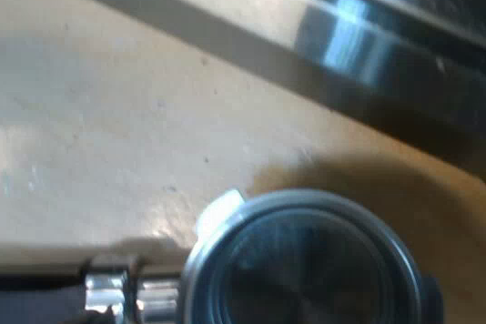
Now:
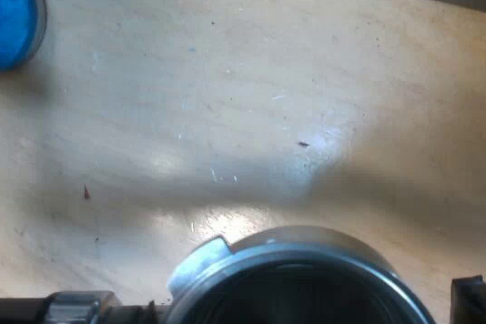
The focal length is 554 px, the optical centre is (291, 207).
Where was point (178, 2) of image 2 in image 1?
[164, 125]
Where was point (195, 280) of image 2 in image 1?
moved
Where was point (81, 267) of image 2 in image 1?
out of view
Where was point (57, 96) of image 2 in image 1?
out of view
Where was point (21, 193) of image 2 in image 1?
out of view
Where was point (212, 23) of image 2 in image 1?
[206, 160]
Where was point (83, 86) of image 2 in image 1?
[10, 208]
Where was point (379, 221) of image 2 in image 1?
out of view
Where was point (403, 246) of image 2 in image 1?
out of view
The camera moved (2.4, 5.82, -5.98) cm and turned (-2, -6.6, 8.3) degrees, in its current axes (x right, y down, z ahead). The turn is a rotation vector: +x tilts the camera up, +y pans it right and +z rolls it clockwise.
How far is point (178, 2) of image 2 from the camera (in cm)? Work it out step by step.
Match in image 1: (164, 125)
Lens distortion: small
Without the rotation = (164, 125) rotated by (2, 6.6, -8.3) degrees = (217, 121)
Parallax in y = 121 - 2 = 119 px
Pixels from centre = 121 - 207 = -86 px
Depth = (focal length × move down - pixels from centre × move ahead) / parallax = (554 × 5.82 - (-86) × (-5.98)) / 119 = (3224.28 - 514.28) / 119 = 2710 / 119 = 22.8 cm
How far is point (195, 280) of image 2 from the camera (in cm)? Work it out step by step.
Match in image 1: it moved, so can't triangulate
Depth ≈ 10.3 cm
